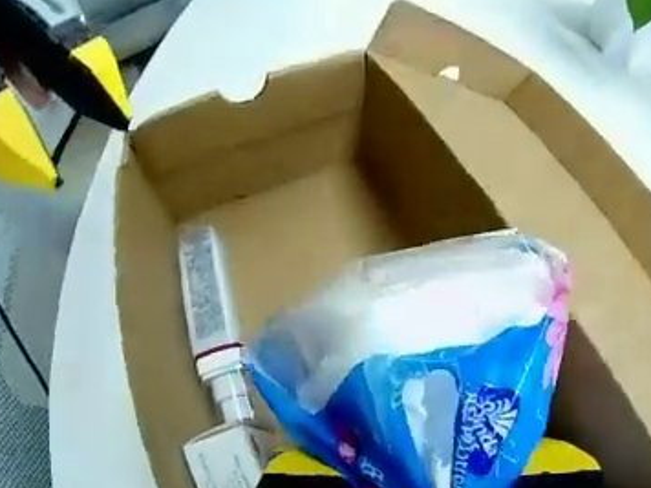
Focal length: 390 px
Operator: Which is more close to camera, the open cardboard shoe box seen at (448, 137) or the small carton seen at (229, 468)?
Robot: Of the two, the open cardboard shoe box seen at (448, 137) and the small carton seen at (229, 468), the one nearest the camera is the small carton.
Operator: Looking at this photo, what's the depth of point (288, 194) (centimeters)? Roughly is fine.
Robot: The estimated depth of point (288, 194) from the camera is 27 cm.
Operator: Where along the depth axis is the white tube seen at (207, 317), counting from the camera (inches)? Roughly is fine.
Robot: The white tube seen at (207, 317) lies at roughly 8 in from the camera.
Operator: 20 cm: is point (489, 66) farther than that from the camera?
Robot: Yes
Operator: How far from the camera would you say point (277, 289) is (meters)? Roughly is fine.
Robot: In this image, the depth of point (277, 289) is roughly 0.23 m.
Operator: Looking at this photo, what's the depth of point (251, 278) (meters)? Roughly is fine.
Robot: Point (251, 278) has a depth from the camera of 0.23 m.
